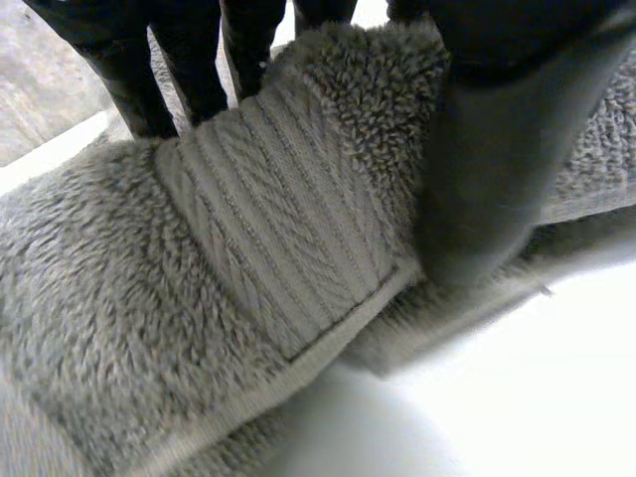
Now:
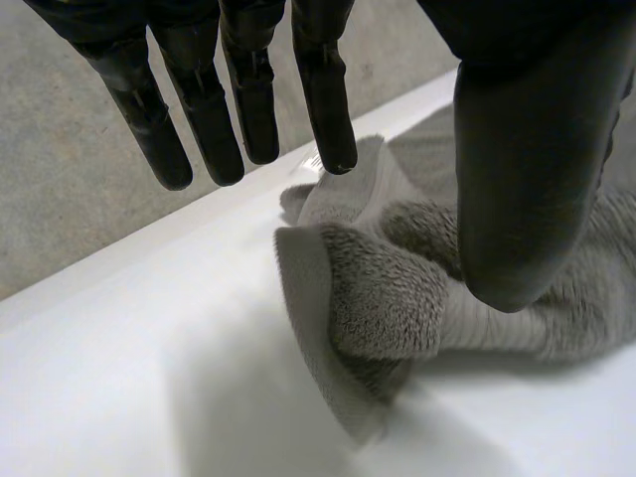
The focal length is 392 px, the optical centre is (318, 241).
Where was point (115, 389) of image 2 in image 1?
out of view
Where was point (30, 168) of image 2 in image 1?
out of view
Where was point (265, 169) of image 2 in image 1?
[9, 168]
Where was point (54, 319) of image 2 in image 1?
out of view
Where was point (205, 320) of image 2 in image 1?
out of view
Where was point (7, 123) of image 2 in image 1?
out of view
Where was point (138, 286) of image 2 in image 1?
out of view
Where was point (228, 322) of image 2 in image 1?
out of view
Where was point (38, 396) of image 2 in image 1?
out of view
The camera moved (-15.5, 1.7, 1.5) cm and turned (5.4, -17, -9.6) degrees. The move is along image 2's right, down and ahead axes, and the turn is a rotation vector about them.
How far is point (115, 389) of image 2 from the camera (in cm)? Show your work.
Match in image 1: out of view, so can't triangulate
Estimated depth: about 25.3 cm
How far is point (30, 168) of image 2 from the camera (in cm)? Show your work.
Match in image 1: out of view, so can't triangulate
Estimated depth: about 52.8 cm
